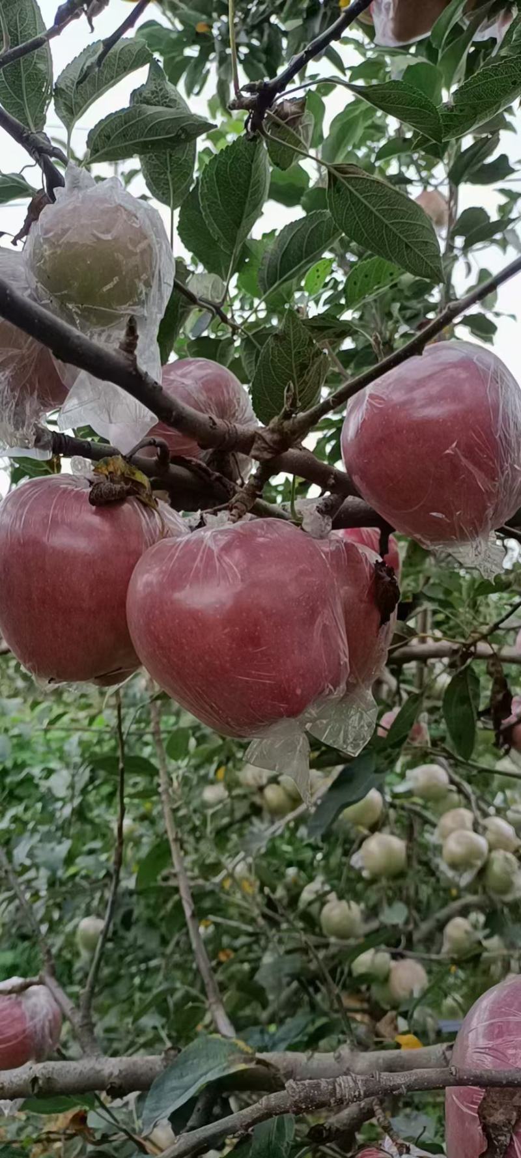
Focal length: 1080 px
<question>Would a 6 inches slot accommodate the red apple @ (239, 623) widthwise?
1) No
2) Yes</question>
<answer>2)</answer>
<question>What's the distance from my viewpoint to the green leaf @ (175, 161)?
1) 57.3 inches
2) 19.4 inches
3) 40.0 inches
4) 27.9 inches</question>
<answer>2)</answer>
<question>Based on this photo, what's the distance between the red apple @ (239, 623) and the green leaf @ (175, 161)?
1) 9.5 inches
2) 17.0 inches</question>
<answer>1)</answer>
